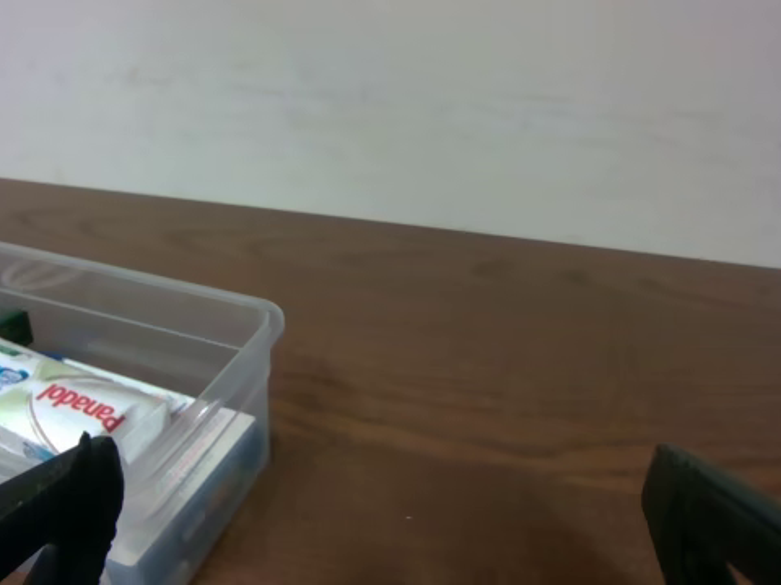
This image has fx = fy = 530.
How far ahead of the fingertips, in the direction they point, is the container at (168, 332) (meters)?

0.206m.

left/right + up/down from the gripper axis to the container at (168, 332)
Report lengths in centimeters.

Left: 13.0cm, then down: 8.4cm.

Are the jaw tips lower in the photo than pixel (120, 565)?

No.

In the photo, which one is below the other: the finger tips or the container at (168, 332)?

The finger tips.

